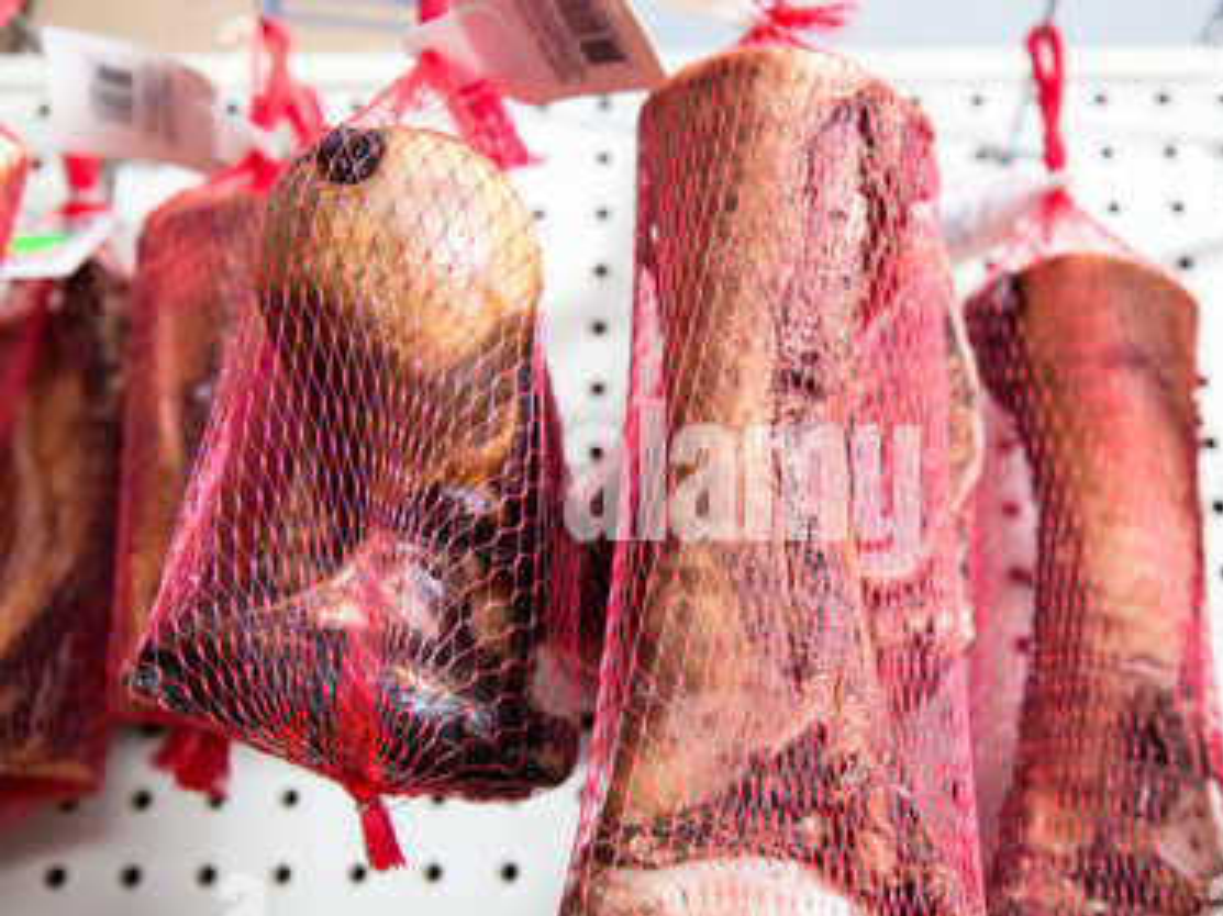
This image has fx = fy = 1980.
Now find how far the product tag at column 140, row 107 is from the bone in red mesh bag at column 1099, row 621.
1. 3 inches
2. 10 inches
3. 6 inches
4. 18 inches
2
How far do you reckon the packaged bone at column 786, row 565 is from the spot at column 291, row 380?
1. 6 inches
2. 4 inches
2
Which would the camera see as farther away: the bone in red mesh bag at column 1099, row 621 or the packaged bone at column 786, row 565?
1. the packaged bone
2. the bone in red mesh bag
2
How far away does the product tag at column 140, row 107 sit from the point where this was shot?
1. 4 inches
2. 19 inches
3. 9 inches
4. 39 inches
2
Quick check: how far is the spot at column 186, row 248 from the spot at column 1099, row 555?
1. 1 inch
2. 9 inches
3. 2 inches
4. 5 inches
2
If I'm looking through this camera, how far away is the spot at column 1099, row 555?
1. 5 inches
2. 10 inches
3. 3 inches
4. 18 inches
4
I want to know how far the spot at column 186, row 248 is from the camera.
1. 18 inches
2. 7 inches
3. 12 inches
1
